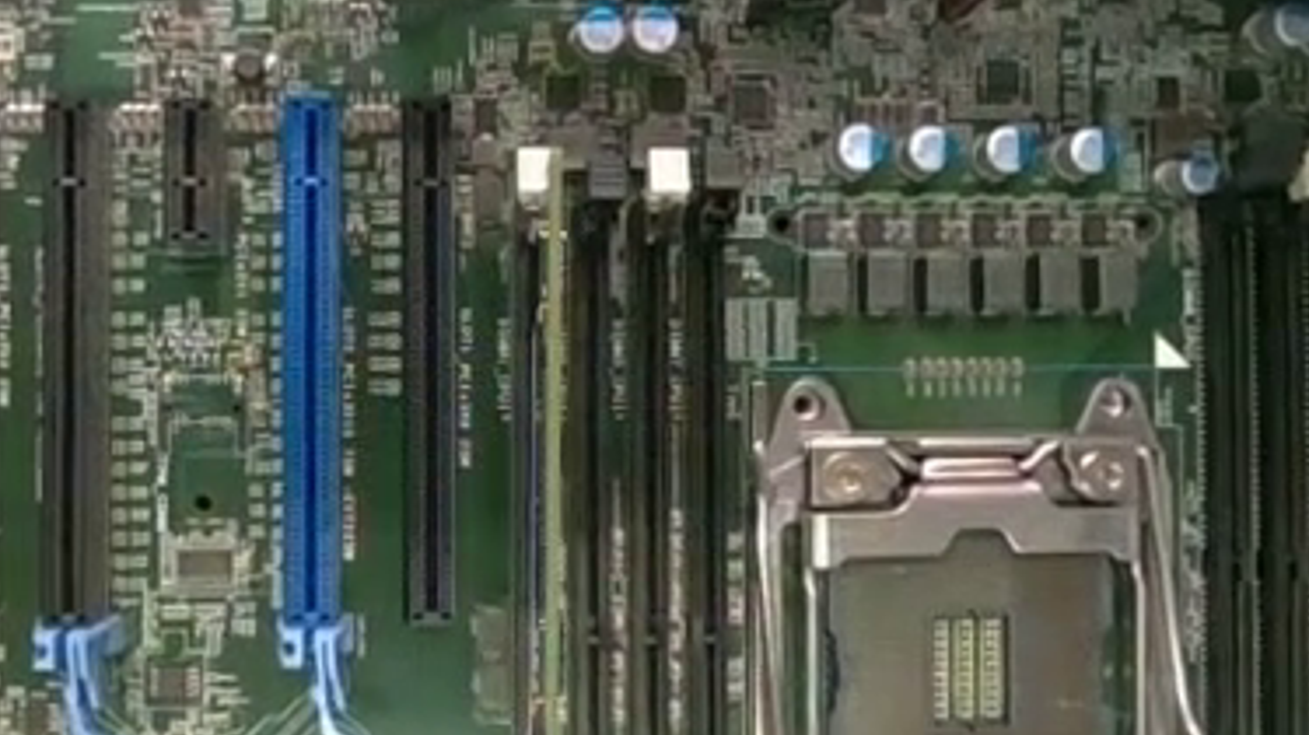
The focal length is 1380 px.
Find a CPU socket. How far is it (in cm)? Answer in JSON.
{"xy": [978, 722], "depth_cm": 24.4}
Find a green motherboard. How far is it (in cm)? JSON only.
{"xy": [617, 243], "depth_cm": 24.4}
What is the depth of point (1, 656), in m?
0.242
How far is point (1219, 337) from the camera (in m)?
0.246
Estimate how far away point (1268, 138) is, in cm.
24.3
